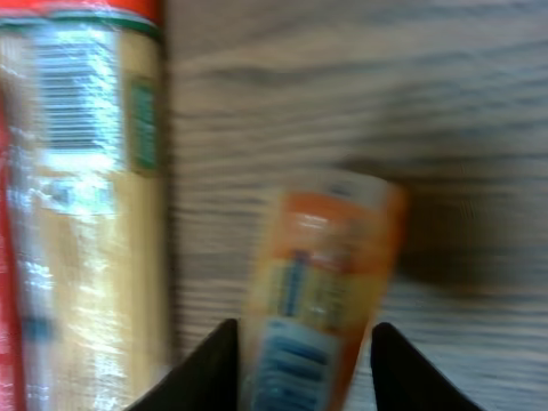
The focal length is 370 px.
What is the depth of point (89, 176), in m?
0.120
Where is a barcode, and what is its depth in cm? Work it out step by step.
Pixel: (77, 64)
Endpoints: (74, 27), (82, 166)
Apparent size = √((82 - 74)² + (166 - 27)²) = 139 px
Actual size ≈ 4.3 cm
Distance = focal length × actual size / apparent size = 370 × 4.3 / 139 = 11.4 cm
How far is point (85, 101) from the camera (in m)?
0.116
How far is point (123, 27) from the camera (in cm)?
11.6
